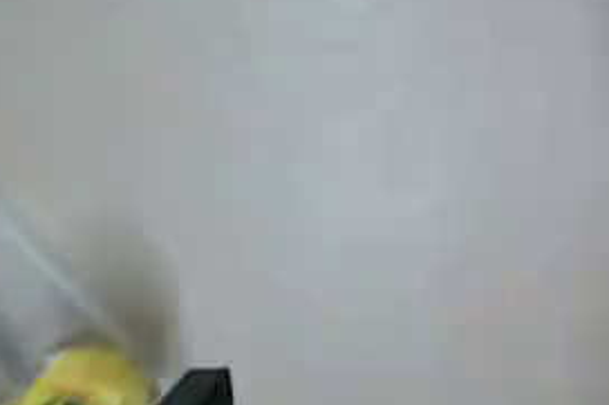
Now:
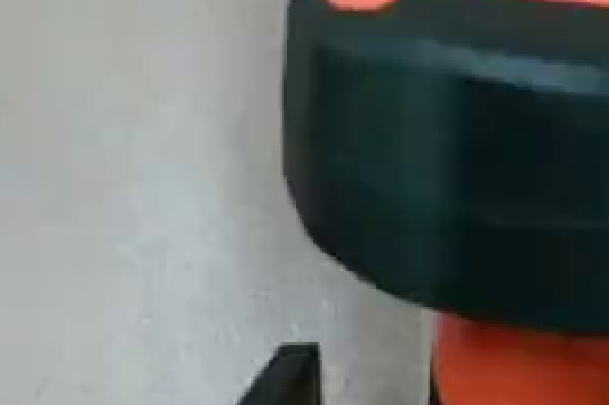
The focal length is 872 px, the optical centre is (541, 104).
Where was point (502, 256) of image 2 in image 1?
out of view
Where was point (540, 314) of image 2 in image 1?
out of view
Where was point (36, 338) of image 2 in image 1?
out of view
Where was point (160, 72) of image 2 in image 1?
out of view
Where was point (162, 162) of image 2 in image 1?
out of view
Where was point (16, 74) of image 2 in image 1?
out of view
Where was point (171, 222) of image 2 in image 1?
out of view
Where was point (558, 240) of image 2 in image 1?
out of view
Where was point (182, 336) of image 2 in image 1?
out of view
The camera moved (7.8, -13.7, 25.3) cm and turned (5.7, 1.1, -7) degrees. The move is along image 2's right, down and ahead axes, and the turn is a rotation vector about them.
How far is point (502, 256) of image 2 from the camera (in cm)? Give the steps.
Match in image 1: out of view, so can't triangulate
Depth by eye ≈ 8.5 cm
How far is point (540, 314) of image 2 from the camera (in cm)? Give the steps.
Match in image 1: out of view, so can't triangulate
Depth by eye ≈ 8.7 cm
